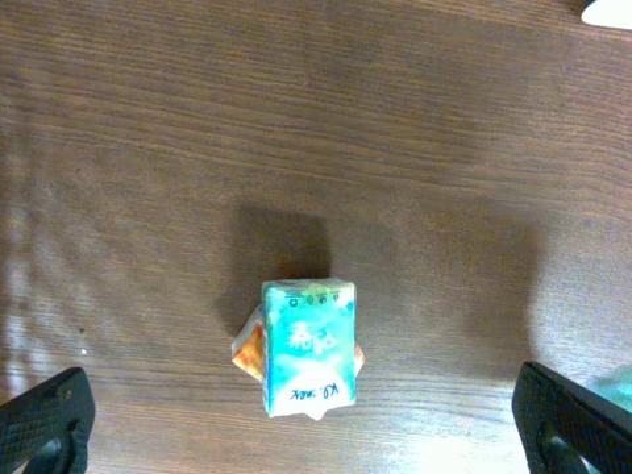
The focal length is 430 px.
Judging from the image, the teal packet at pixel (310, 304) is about 3.2 inches long.
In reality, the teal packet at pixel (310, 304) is 2.0 inches wide.
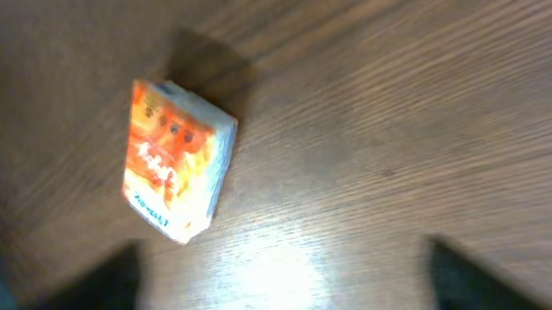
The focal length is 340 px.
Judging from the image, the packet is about 3.1 inches long.
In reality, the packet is 2.0 inches wide.
